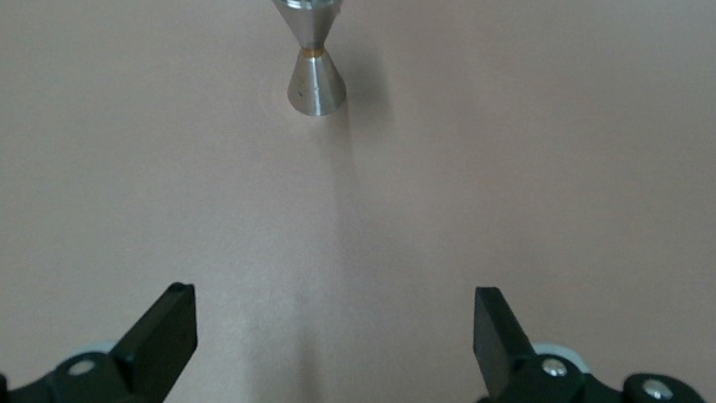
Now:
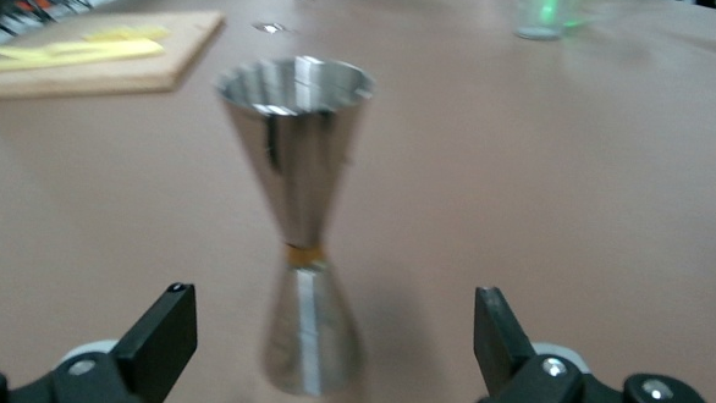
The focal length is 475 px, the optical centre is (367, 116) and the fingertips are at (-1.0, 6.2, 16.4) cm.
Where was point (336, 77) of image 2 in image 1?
out of view
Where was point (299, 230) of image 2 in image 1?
[308, 41]
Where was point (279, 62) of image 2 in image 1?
out of view
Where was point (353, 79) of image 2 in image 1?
out of view
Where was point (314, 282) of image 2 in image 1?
[317, 62]
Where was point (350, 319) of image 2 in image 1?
[337, 74]
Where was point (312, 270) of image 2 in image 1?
[316, 57]
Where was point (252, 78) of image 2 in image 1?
out of view
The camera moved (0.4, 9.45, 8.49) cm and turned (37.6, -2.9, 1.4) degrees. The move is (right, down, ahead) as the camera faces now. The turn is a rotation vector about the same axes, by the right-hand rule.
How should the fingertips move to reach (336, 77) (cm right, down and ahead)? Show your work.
Match in image 1: out of view, so can't triangulate
Depth by eye ≈ 15.2 cm
Right of the camera = (x − centre x) × depth / focal length = (336 − 367) × 15.2 / 475 = -1.0 cm
Down from the camera = (y − centre y) × depth / focal length = (77 − 116) × 15.2 / 475 = -1.2 cm
Offset = (right, down, depth) − fingertips = (-1.0, -1.2, 15.2) − (-1.0, 6.2, 16.4) = (0.0, -7.4, -1.2) cm
Between the fingers? no
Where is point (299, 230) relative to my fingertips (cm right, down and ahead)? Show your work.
Match in image 1: (308, 41)
Lens distortion: small
Corrected for the turn = (308, 41) rotated by (-37.6, 2.9, -1.4) degrees = (330, 376)
Disparity in y = 376 − 230 = 146 px
Pixels from centre = 376 − 116 = 260 px
Depth = (focal length × move down − pixels from centre × move ahead) / disparity = (475 × 9.45 − 260 × 8.49) / 146 = (4488.75 − 2207.4) / 146 = 2281.35 / 146 = 15.6 cm
Right of the camera = (x − centre x) × depth / focal length = (299 − 367) × 15.6 / 475 = -2.2 cm
Down from the camera = (y − centre y) × depth / focal length = (230 − 116) × 15.6 / 475 = 3.7 cm
Offset = (right, down, depth) − fingertips = (-2.2, 3.7, 15.6) − (-1.0, 6.2, 16.4) = (-1.2, -2.5, -0.8) cm
Between the fingers? no
